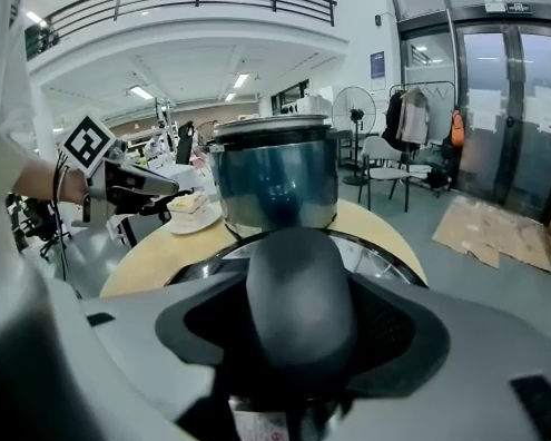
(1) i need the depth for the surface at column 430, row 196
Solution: 65.3 inches.
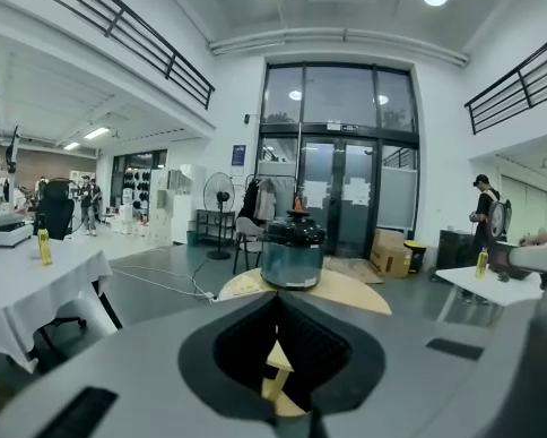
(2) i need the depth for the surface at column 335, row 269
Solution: 106.5 inches.
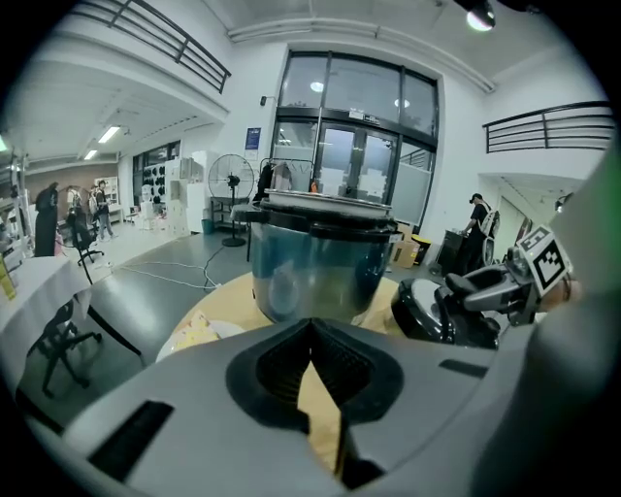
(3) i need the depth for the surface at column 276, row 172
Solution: 91.6 inches.
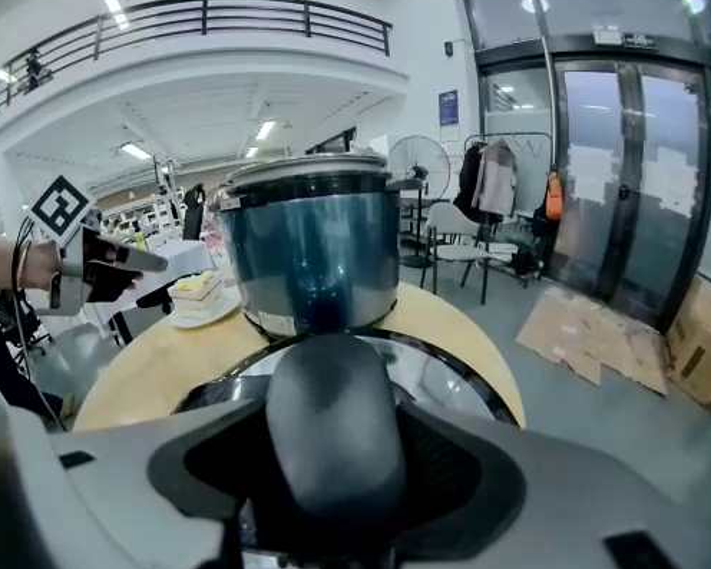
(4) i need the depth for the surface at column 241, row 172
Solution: 7.3 inches.
